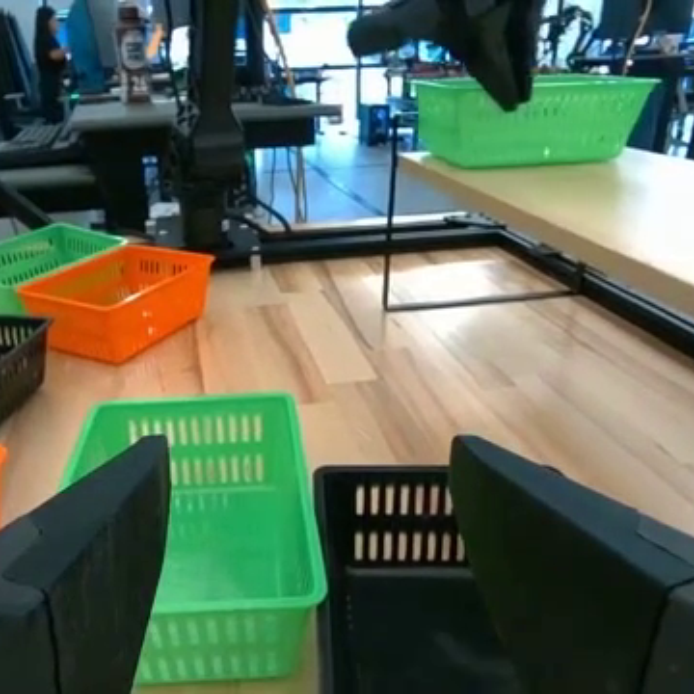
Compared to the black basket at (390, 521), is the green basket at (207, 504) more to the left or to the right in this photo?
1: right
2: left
2: left
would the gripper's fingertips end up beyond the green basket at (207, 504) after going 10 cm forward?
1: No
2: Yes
1: No
